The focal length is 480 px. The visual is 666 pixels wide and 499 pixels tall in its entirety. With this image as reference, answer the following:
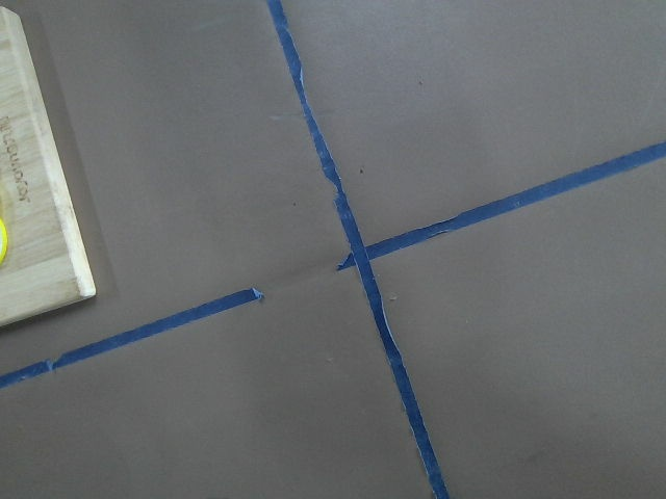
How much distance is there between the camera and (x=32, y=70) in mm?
384

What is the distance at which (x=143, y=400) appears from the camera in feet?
1.248

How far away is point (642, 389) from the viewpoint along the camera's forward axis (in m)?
0.321

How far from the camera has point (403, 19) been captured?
0.342 meters

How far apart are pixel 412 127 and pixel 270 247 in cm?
13.6

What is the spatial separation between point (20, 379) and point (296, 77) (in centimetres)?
33.4

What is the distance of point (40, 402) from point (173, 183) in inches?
8.46

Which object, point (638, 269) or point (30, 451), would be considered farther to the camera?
point (30, 451)

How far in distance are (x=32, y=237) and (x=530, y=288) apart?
1.231 feet

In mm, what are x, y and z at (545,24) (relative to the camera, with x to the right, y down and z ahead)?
(144, -152, 327)

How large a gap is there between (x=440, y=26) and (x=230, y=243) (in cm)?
21.8

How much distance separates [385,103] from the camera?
345mm

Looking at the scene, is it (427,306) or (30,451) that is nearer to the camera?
(427,306)

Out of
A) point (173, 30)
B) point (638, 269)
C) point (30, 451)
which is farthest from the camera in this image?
point (30, 451)

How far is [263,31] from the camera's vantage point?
1.177 ft

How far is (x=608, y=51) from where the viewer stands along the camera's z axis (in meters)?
0.320

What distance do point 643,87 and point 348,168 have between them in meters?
0.203

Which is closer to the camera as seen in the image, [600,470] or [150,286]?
[600,470]

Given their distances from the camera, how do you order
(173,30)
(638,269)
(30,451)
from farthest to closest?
(30,451) → (173,30) → (638,269)

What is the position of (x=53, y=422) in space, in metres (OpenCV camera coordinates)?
(-0.231, 0.144, 0.394)

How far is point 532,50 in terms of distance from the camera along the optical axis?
328 millimetres

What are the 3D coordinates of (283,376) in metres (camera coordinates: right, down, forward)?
(-0.038, 0.097, 0.361)

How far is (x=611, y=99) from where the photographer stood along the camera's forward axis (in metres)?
0.321
